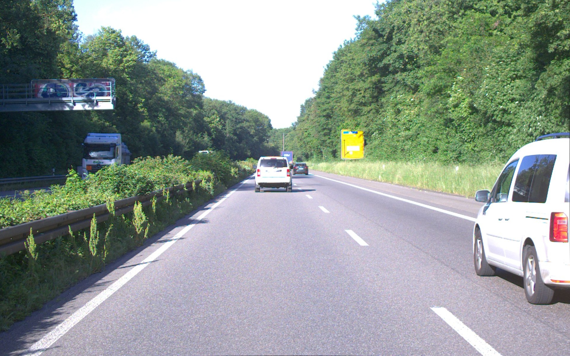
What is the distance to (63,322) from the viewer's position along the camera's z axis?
9.46 m

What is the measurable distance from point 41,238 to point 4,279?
138cm

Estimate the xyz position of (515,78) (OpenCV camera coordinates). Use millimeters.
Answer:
(11068, -4556, 48500)

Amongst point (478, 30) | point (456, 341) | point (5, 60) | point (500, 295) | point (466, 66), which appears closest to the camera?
point (456, 341)

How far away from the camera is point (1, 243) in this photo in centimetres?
1068

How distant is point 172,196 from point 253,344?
1789cm

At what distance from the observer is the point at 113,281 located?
12.6 metres

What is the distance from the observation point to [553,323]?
31.4 feet

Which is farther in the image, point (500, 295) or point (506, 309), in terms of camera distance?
point (500, 295)

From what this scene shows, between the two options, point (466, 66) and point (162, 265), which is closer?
point (162, 265)

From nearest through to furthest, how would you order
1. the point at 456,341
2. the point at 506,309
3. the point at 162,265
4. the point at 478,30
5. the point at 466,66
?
the point at 456,341 → the point at 506,309 → the point at 162,265 → the point at 466,66 → the point at 478,30

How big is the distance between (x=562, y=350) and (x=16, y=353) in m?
4.37

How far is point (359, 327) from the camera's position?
9.33 m

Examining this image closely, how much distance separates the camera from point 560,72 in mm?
40248

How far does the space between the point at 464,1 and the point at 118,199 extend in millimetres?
51218

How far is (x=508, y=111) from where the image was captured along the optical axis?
4917 cm

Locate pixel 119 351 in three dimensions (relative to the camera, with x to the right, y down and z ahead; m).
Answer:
(-1.29, 1.39, 8.00)

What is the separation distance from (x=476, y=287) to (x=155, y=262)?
504 centimetres

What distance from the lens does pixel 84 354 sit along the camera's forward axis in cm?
789

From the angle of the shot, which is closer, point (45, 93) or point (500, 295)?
point (500, 295)

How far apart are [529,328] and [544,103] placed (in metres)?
34.4

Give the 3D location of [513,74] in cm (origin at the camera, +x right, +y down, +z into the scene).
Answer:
(1092, -470, 4828)

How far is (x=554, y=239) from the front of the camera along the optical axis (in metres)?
10.2
